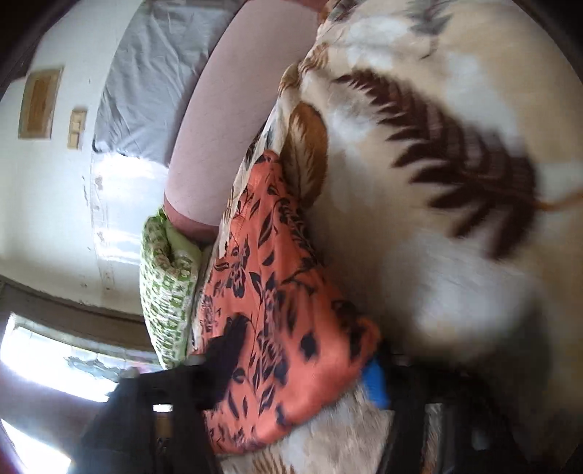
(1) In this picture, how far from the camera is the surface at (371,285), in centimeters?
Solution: The camera is 11.7cm from the surface at (371,285).
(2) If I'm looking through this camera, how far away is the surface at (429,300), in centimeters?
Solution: 8.1cm, roughly.
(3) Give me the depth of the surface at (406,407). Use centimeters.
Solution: I'd say 5.7cm.
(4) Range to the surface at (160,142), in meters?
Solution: It's 0.518m away.
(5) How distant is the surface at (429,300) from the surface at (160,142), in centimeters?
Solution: Straight line: 73.0cm.
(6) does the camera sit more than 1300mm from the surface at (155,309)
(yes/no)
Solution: No.
